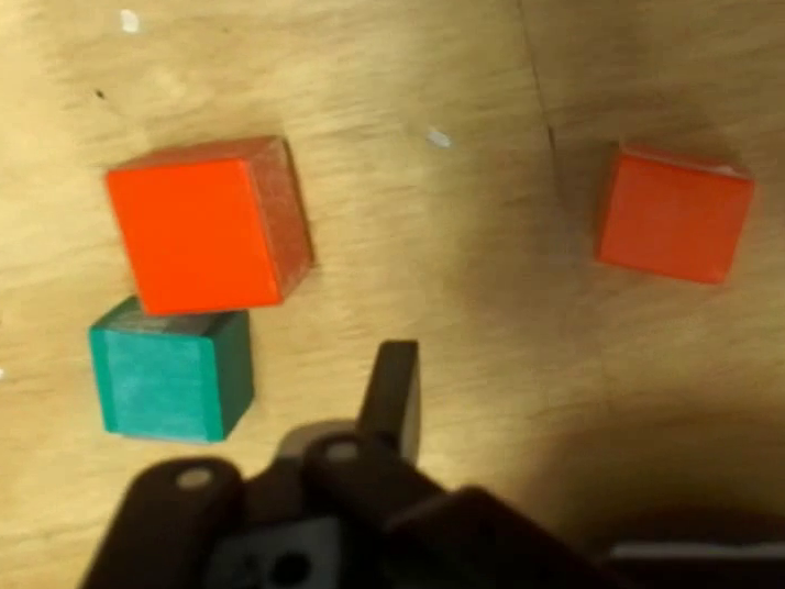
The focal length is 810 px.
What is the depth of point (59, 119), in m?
0.21
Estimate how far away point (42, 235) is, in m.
0.23
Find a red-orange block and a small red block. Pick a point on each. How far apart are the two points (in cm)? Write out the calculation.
Red-orange block: at (199, 237), depth ≈ 19.4 cm
Small red block: at (675, 214), depth ≈ 19.2 cm
Offset in the image plane ≈ 11.4 cm
Depth offset = 19.4 − 19.2 = 0.2 cm
Distance = √(offset in the image plane² + depth offset²) = √(11.4² + 0.2²) = 11.4 cm
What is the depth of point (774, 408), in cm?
22.9
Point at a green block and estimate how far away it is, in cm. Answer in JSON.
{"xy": [166, 377], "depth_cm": 21.3}
